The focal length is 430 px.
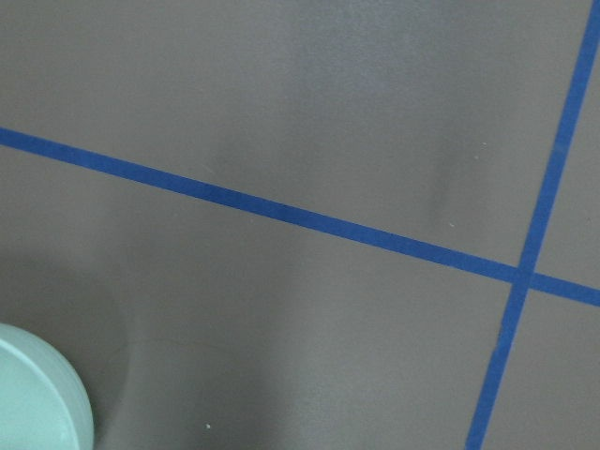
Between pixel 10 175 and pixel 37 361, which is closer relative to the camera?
pixel 37 361

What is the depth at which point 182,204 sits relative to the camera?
0.259 meters

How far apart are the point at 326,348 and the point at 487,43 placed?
0.205m

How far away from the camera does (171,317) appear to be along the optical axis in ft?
0.860

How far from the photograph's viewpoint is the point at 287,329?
10.34 inches

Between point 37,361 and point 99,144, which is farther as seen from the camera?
point 99,144

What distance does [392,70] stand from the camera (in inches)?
10.01

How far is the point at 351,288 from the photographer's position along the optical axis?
0.857ft

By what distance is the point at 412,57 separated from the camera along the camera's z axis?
254 millimetres

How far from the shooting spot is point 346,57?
0.254 metres

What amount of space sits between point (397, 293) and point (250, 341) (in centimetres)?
9.3

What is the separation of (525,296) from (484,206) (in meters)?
0.060

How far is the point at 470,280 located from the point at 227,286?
0.147 m

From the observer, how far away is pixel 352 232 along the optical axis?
0.259 m

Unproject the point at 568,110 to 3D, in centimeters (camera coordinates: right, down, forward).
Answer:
(15.9, -6.7, 25.5)

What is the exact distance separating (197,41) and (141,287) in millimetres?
150

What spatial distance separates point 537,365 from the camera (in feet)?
0.865

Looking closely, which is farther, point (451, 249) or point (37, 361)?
point (451, 249)

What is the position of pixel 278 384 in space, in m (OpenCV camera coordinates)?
(-0.013, 0.099, 0.264)

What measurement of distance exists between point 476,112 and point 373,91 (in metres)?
0.062

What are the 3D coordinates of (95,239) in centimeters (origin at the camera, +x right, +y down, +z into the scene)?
(-12.3, 1.0, 26.0)
